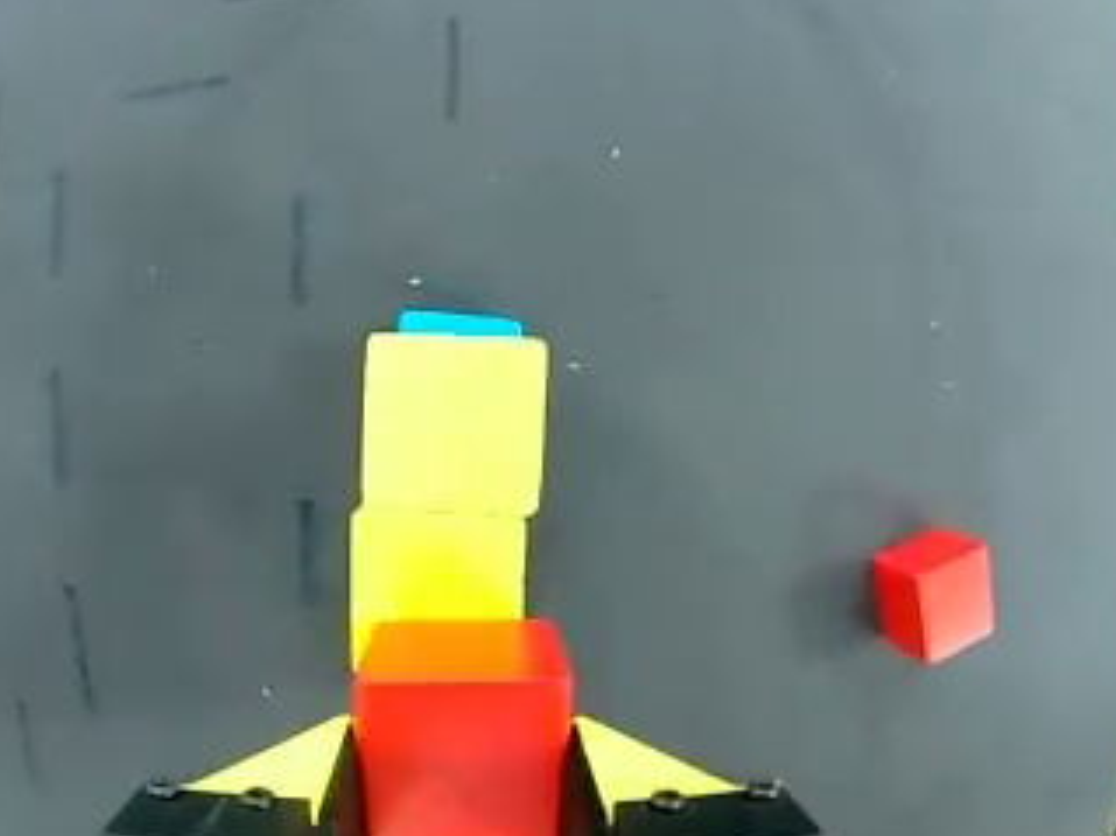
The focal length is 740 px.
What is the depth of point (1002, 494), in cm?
21.0
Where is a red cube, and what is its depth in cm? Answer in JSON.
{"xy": [463, 715], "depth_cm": 10.1}
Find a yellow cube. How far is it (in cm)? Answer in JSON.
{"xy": [453, 400], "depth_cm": 12.3}
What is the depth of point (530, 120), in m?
0.205
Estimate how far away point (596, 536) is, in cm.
21.4
